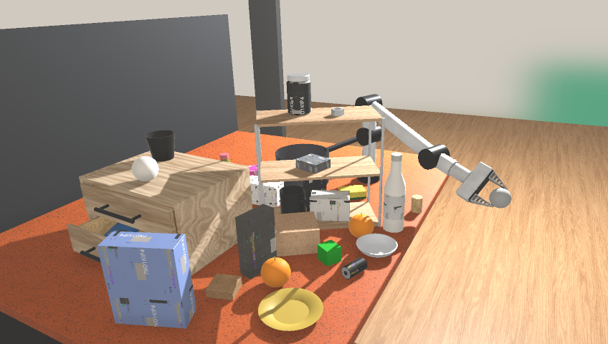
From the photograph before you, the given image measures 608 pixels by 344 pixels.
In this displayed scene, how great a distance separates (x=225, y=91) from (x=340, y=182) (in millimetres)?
892

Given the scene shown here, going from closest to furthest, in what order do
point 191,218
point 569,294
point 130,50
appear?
point 191,218 → point 130,50 → point 569,294

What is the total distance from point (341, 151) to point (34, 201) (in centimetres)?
118.9

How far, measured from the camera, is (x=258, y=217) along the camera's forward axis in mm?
1038

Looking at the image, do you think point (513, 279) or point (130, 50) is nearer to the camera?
point (130, 50)

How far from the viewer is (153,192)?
3.529ft

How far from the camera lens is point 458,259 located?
238.8cm

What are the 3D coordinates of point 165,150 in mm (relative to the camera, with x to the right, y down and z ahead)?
(-405, -64, 1273)

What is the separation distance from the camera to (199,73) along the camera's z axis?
78.65 inches

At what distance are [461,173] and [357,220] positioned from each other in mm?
341

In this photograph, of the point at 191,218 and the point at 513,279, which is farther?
the point at 513,279

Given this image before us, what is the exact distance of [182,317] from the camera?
902mm

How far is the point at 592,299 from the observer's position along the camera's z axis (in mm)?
2044

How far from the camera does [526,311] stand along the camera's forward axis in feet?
6.509

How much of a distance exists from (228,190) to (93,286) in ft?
1.316

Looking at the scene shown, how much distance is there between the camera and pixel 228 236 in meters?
1.193

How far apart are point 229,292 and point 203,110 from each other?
1.252 metres

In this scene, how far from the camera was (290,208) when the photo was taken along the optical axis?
1297 mm

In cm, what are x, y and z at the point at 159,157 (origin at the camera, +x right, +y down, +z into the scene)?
(-42.6, -4.3, 127.8)

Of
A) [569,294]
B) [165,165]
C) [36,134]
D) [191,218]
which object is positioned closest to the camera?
[191,218]

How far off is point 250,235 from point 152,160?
337 mm

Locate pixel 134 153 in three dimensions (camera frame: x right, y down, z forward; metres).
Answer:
(-0.678, -0.076, 1.735)
